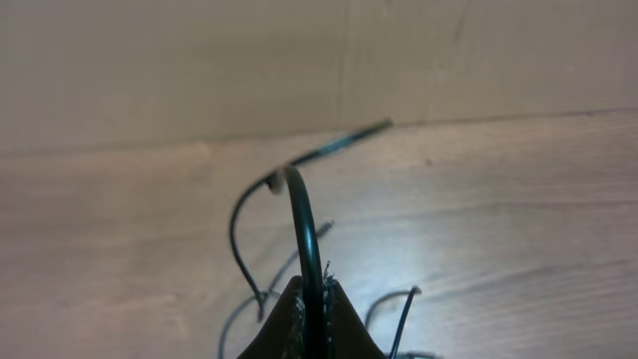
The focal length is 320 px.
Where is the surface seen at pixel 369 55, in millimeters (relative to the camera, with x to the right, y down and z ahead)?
(66, -166, 431)

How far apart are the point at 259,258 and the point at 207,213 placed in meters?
0.112

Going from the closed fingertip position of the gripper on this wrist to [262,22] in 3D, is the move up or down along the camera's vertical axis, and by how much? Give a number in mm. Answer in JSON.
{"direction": "up", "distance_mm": 219}

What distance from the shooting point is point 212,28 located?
38.1cm

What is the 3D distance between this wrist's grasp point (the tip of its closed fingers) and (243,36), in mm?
377

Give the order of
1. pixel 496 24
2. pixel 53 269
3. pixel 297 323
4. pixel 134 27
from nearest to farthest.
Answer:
pixel 297 323
pixel 134 27
pixel 496 24
pixel 53 269

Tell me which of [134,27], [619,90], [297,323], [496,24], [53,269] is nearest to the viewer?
[297,323]

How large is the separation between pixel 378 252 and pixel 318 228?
0.095 m

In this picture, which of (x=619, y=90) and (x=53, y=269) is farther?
(x=619, y=90)

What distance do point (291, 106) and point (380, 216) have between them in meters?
0.220

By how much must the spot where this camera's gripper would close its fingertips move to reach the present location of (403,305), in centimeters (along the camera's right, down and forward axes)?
(11.4, 13.7, 34.3)

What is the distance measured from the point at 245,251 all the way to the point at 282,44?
0.958 ft

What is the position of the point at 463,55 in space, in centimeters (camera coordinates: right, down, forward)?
(19.6, -17.1, 44.2)

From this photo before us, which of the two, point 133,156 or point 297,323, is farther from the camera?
point 133,156

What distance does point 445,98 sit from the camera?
513 mm

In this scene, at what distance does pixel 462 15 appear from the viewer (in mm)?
389

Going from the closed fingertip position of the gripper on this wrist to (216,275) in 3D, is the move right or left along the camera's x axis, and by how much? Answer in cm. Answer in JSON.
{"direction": "left", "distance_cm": 14.7}

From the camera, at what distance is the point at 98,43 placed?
1.272 ft

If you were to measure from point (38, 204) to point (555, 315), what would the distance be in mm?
789

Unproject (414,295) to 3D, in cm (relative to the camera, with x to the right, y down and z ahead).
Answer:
(12.9, 15.9, 44.3)

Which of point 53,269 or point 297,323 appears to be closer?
point 297,323

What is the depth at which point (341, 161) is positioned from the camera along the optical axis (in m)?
0.542

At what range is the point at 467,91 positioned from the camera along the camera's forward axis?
502mm

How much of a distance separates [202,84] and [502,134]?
497mm

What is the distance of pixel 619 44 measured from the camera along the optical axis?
0.443 metres

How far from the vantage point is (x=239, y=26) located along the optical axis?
382 millimetres

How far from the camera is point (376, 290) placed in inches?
17.63
